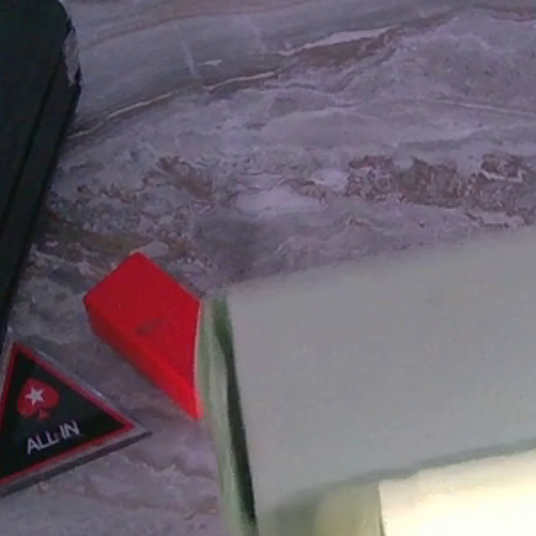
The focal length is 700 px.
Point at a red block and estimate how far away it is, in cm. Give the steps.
Pixel: (138, 308)
Edges: (135, 365), (193, 297)
Size in pixels = √((193 − 135)² + (365 − 297)²) = 89 px
Actual size ≈ 3.5 cm
Depth = focal length × actual size / size in pixels = 700 × 3.5 / 89 = 27.5 cm
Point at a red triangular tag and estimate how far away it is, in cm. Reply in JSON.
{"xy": [47, 424], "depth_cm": 26.4}
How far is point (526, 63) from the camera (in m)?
0.391
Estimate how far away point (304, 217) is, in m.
0.328
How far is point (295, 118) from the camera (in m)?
0.350
